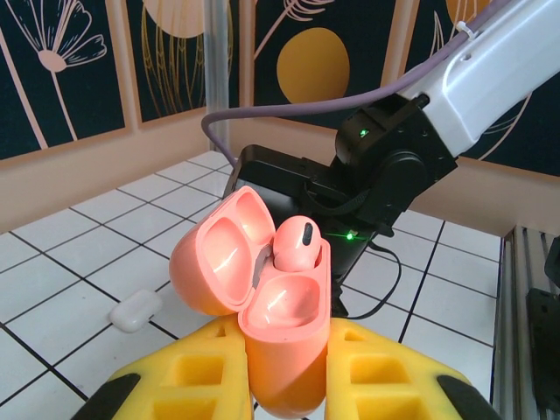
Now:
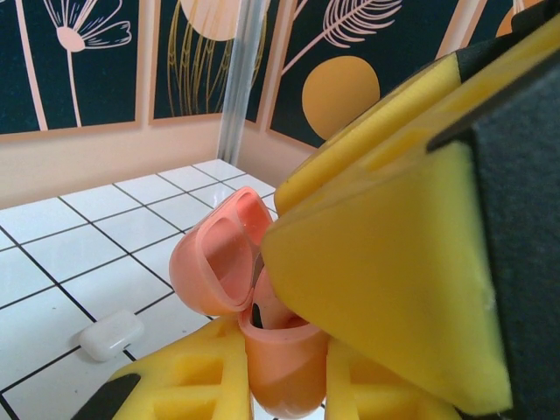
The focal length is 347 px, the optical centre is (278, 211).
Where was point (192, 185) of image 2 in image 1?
[190, 177]
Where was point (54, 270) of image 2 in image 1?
[78, 268]
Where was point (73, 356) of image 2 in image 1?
[107, 331]
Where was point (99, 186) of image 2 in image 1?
[104, 193]
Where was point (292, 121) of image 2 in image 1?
[273, 101]
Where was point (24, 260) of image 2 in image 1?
[50, 263]
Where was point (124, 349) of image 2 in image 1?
[149, 320]
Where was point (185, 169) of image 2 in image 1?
[181, 164]
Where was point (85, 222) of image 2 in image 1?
[97, 225]
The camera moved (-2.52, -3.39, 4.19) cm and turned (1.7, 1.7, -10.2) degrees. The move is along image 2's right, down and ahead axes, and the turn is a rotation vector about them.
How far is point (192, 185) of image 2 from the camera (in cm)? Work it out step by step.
Same point in image 1: (190, 177)
Lens distortion: small
Corrected for the turn = (190, 177) rotated by (-1.7, -1.7, 10.2) degrees = (186, 171)
Disparity in y = 171 - 185 = -14 px
Pixels from centre = 171 - 211 = -40 px
Depth = (focal length · move down - pixels from centre · move ahead) / disparity = (347 · (-3.39) - (-40) · 4.19) / (-14) = (-1176.33 - (-167.6)) / (-14) = -1008.73 / (-14) = 72.1 cm
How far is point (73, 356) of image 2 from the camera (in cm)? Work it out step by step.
Same point in image 1: (107, 331)
Lens distortion: small
Corrected for the turn = (107, 331) rotated by (-1.7, -1.7, 10.2) degrees = (72, 311)
Disparity in y = 311 - 356 = -45 px
Pixels from centre = 311 - 211 = 100 px
Depth = (focal length · move down - pixels from centre · move ahead) / disparity = (347 · (-3.39) - 100 · 4.19) / (-45) = (-1176.33 - 419) / (-45) = -1595.33 / (-45) = 35.5 cm
